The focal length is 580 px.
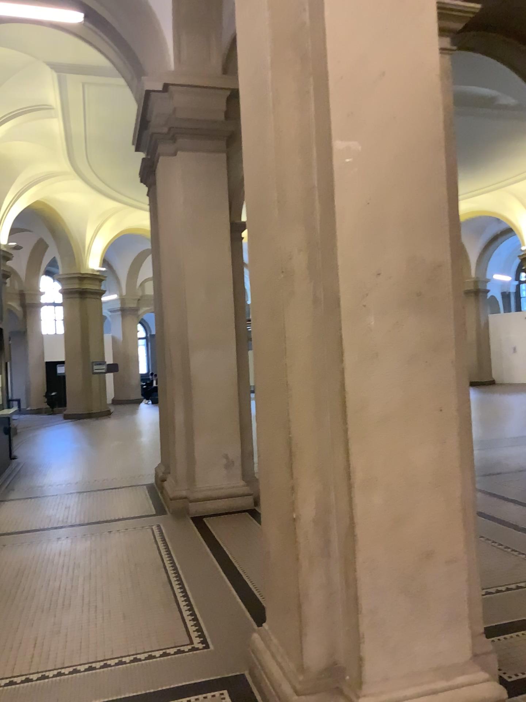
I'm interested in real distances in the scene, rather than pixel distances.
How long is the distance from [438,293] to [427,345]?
0.76 ft

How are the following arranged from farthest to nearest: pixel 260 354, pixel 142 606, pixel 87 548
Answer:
pixel 87 548
pixel 142 606
pixel 260 354

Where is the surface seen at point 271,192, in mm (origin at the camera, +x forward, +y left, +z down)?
(2555, -41, -666)

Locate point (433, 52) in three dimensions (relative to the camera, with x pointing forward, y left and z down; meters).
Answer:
(2.55, -0.75, -1.28)

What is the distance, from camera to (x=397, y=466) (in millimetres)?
2416

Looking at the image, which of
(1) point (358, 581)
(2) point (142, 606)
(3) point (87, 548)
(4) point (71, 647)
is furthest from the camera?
(3) point (87, 548)

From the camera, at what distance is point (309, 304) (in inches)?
99.6

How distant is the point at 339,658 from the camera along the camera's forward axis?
239 centimetres

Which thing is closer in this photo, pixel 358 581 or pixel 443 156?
pixel 358 581

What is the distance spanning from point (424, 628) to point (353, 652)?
1.07ft

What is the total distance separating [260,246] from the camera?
2643 mm

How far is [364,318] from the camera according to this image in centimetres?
240

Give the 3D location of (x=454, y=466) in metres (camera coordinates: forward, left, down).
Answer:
(2.50, -0.83, 0.53)

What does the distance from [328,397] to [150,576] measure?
8.84ft

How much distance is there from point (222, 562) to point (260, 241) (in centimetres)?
300

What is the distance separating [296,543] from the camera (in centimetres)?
254

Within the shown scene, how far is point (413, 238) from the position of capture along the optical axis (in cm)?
247

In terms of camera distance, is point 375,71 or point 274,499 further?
point 274,499

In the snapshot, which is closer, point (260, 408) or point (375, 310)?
point (375, 310)

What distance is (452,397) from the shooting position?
250cm

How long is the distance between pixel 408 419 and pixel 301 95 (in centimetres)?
147

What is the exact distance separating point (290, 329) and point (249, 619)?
216 centimetres

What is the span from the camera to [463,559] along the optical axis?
250 centimetres
